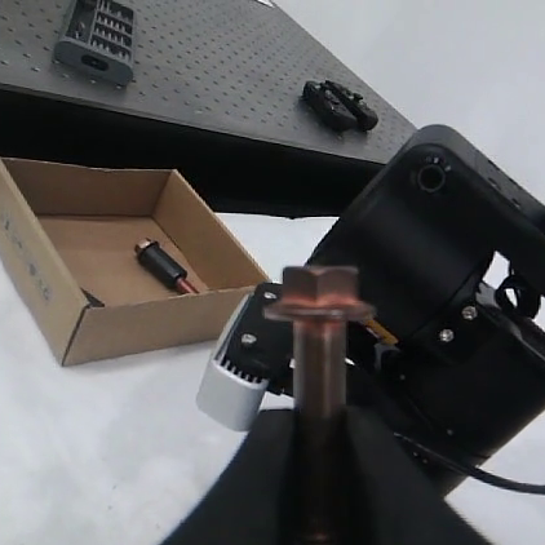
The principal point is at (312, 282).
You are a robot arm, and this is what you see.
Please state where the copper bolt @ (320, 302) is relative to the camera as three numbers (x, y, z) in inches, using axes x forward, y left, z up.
(4.2, -0.1, -0.1)
